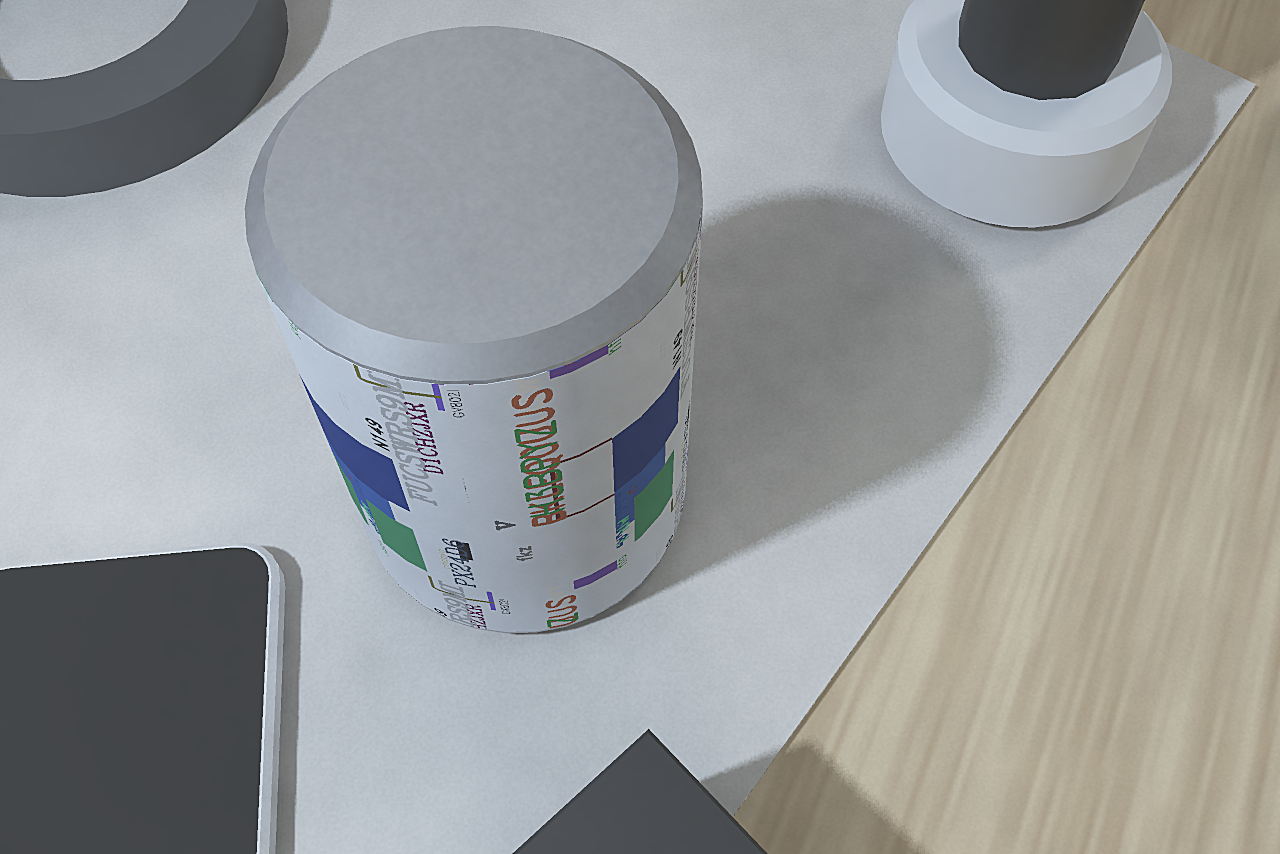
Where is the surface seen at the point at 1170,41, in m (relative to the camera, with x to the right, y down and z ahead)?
(0.155, -0.112, 0.379)

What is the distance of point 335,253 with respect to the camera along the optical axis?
0.653 ft

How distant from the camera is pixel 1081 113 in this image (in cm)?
31.4

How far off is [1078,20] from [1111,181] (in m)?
0.050

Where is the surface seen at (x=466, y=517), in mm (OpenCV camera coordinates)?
(-31, 16, 232)

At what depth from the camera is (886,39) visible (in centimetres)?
37.6

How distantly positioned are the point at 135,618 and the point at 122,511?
1.29 inches

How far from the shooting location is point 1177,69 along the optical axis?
0.370 m

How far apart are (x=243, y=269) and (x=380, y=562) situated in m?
0.093

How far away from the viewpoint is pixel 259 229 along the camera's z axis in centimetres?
20.3

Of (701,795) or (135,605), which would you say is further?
(135,605)

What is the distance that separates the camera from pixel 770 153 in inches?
13.94

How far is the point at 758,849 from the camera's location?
0.698ft

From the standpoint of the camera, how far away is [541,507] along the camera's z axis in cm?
23.0

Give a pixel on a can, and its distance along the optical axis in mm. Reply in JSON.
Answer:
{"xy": [492, 313], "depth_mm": 193}

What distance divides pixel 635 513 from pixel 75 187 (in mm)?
192

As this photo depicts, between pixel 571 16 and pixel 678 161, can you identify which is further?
pixel 571 16

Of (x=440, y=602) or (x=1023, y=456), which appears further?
(x=1023, y=456)
